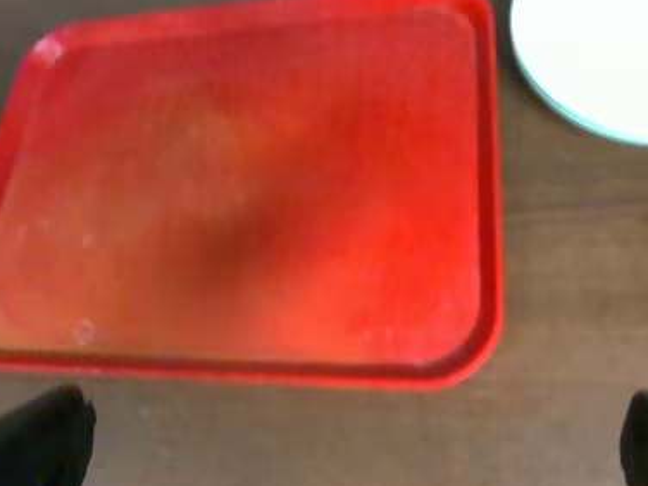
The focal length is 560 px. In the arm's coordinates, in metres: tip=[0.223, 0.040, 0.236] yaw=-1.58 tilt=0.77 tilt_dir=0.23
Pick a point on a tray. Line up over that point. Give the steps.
Tray: at (233, 230)
Where the gripper would land: (448, 402)
Offset right in the image ≈ -0.149 m
Offset up in the image ≈ 0.116 m
Image right, in the arm's axes = (cos(yaw), sin(yaw)) = (cos(-1.58), sin(-1.58)) = (-0.009, -1.000)
Image up, in the arm's axes = (-sin(yaw), cos(yaw)) = (1.000, -0.009)
Move = offset right * image right + offset up * image up = -0.149 * (-0.009, -1.000) + 0.116 * (1.000, -0.009) = (0.117, 0.148) m
New position = tip + move = (0.223, 0.040) + (0.117, 0.148) = (0.340, 0.188) m
Distance to move = sqrt(0.117^2 + 0.148^2) = 0.189 m
Lined up before the move (within 0.02 m)? 0.189 >= 0.02, so no
